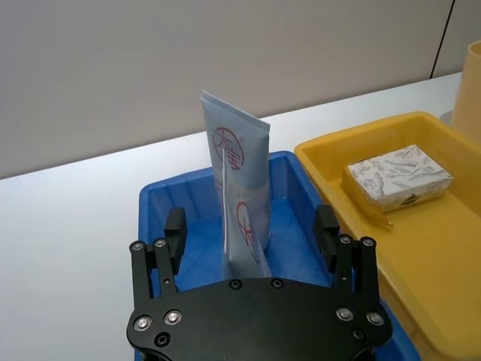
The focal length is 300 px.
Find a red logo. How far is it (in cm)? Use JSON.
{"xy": [224, 139], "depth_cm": 24.2}
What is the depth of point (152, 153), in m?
0.49
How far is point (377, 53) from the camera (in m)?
0.52
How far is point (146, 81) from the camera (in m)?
0.43
